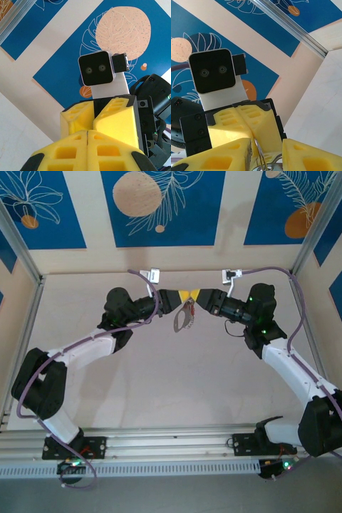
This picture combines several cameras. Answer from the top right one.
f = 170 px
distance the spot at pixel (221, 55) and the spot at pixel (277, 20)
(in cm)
70.0 centimeters
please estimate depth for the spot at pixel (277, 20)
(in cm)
80.0 centimeters
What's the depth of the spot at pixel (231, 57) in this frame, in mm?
177 millimeters
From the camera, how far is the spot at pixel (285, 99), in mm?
837 millimeters
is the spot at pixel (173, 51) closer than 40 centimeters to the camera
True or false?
False
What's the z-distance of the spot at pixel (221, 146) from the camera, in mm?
80 millimeters
